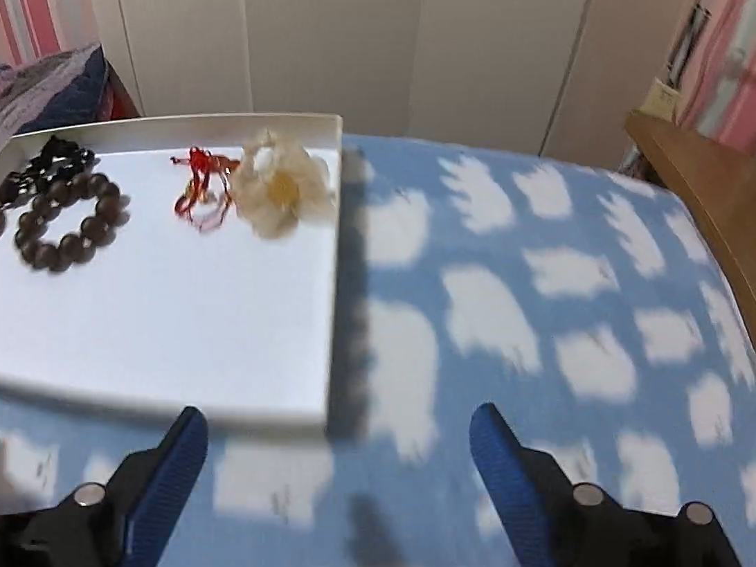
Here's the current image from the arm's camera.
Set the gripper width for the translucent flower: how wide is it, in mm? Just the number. 69
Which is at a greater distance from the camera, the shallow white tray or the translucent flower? translucent flower
